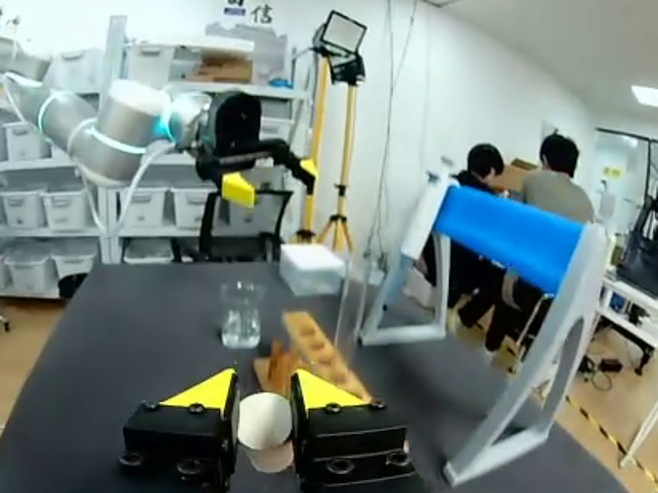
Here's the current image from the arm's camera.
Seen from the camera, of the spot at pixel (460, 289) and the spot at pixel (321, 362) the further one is the spot at pixel (460, 289).
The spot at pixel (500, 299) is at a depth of 1.35 m.
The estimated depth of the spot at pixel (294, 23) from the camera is 2.14 m.
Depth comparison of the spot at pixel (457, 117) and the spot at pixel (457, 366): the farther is the spot at pixel (457, 117).
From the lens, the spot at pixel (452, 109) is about 2.89 m away.
